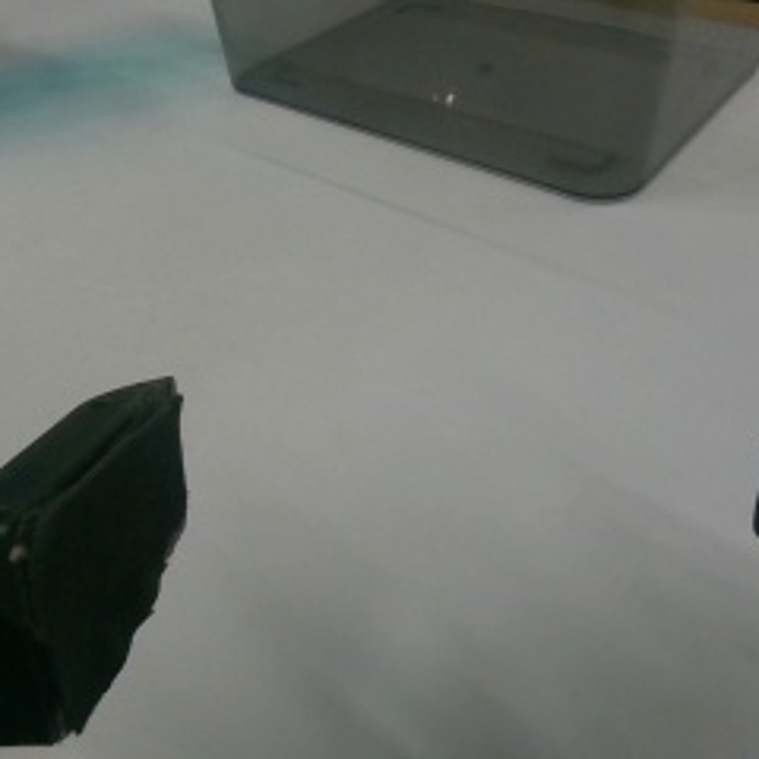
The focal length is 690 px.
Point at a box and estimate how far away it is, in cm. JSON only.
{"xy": [491, 74], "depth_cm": 25.1}
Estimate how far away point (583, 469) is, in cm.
17.8
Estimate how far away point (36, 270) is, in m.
0.26
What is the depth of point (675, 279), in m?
0.23
